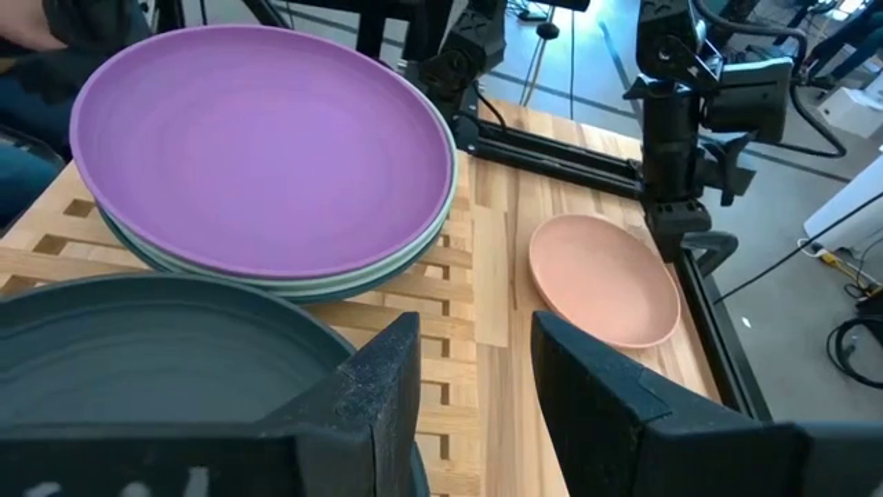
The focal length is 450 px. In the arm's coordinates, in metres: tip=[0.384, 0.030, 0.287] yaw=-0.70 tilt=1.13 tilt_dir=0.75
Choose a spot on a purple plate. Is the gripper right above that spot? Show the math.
Purple plate: at (262, 149)
Spot straight below the gripper: (401, 460)
Error right in the picture ≈ -0.097 m
Error up in the picture ≈ 0.164 m
Picture right, in the arm's axes = (cos(yaw), sin(yaw)) = (cos(-0.70), sin(-0.70)) = (0.765, -0.644)
Picture up, in the arm's axes = (-sin(yaw), cos(yaw)) = (0.644, 0.765)
Move = error right × picture right + error up × picture up = -0.097 × (0.765, -0.644) + 0.164 × (0.644, 0.765) = (0.031, 0.188) m
Goal = tip + move = (0.384, 0.030) + (0.031, 0.188) = (0.415, 0.218) m
Length of the move = √(0.031² + 0.188²) = 0.191 m
Lined up (within 0.02 m)? 0.191 ≥ 0.02, so no
